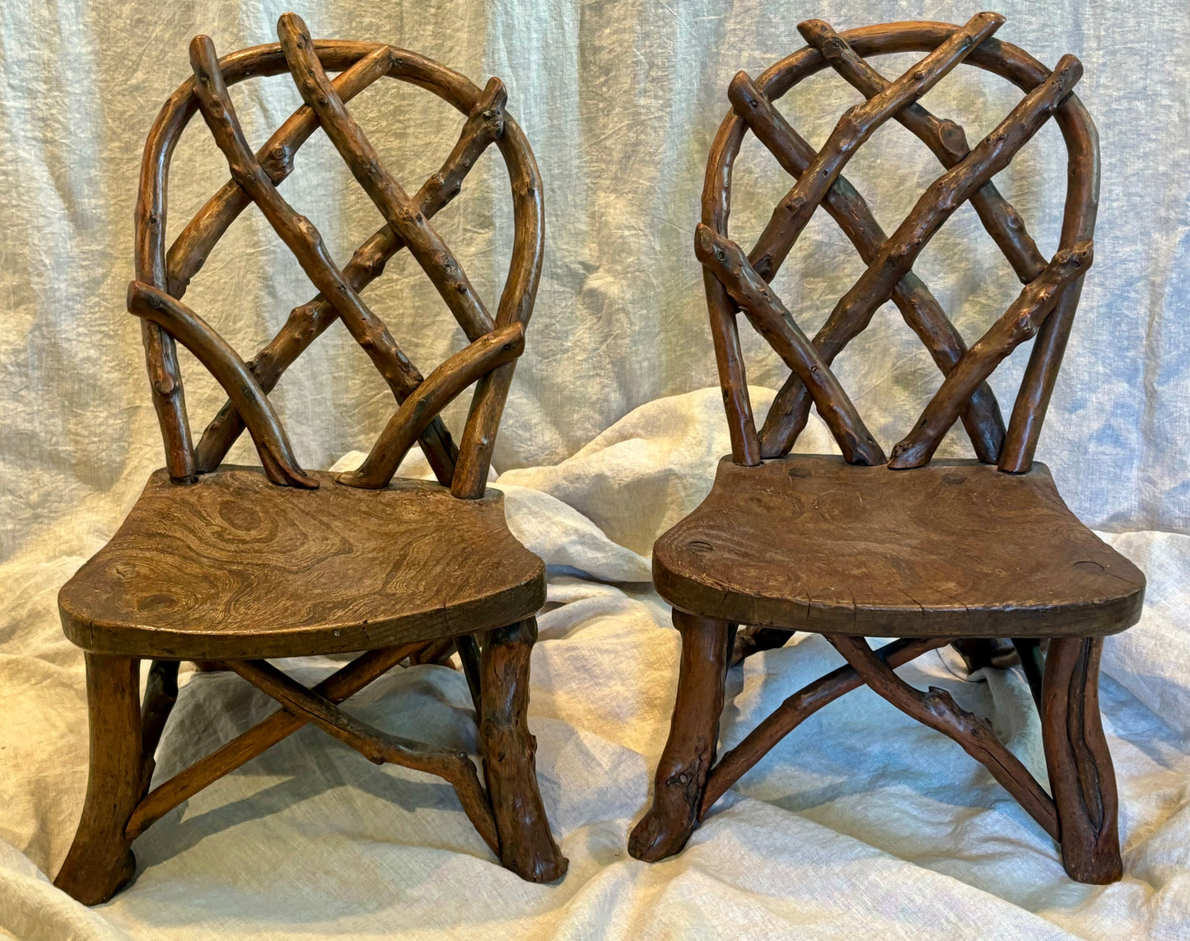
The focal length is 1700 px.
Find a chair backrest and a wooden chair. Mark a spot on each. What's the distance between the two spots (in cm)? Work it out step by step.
Chair backrest: at (321, 267), depth ≈ 111.8 cm
Wooden chair: at (299, 520), depth ≈ 106.3 cm
Offset across the image ≈ 16.5 cm
Depth offset = 111.8 - 106.3 = 5.5 cm
Straight-line distance = sqrt(offset across the image^2 + depth offset^2) = sqrt(16.5^2 + 5.5^2) = 17.4 cm
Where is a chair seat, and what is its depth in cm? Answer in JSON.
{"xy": [896, 555], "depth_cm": 100.9}
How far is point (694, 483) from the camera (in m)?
1.347
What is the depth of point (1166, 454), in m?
1.302
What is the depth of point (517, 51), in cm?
131.5
